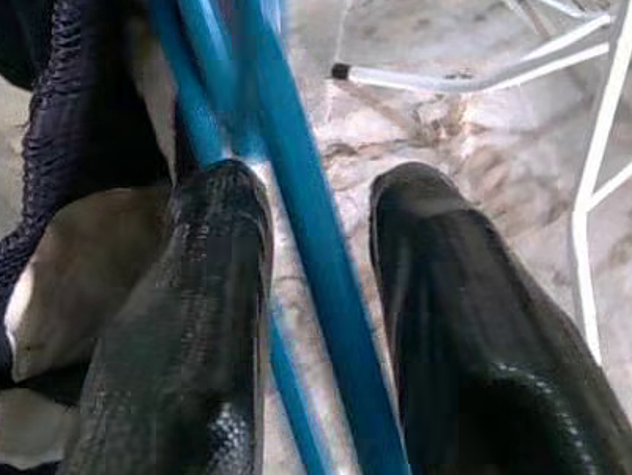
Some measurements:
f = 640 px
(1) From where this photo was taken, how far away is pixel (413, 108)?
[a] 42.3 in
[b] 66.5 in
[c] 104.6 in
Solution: a
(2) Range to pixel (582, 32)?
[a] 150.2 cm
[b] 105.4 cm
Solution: b
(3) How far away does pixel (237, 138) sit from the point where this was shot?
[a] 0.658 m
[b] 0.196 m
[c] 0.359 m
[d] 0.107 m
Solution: d
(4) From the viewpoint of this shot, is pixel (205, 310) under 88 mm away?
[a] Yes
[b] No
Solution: a
